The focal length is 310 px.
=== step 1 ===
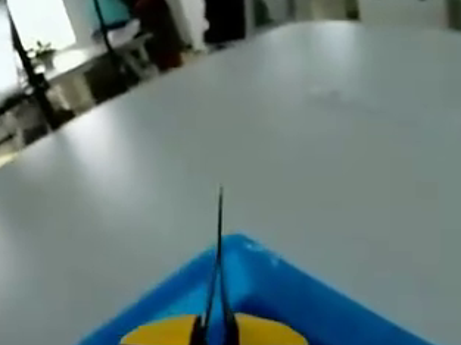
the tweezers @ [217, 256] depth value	6.6 inches
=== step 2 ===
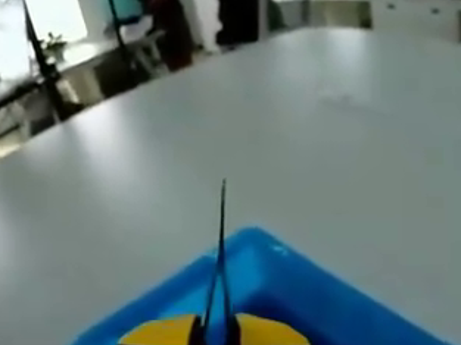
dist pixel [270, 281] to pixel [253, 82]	17.9 inches
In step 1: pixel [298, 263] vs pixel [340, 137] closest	Pixel [298, 263]
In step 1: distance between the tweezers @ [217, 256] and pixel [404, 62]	21.0 inches
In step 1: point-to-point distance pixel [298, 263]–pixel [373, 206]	3.3 inches
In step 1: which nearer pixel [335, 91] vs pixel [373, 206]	Pixel [373, 206]
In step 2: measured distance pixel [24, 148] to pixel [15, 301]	17.1 inches
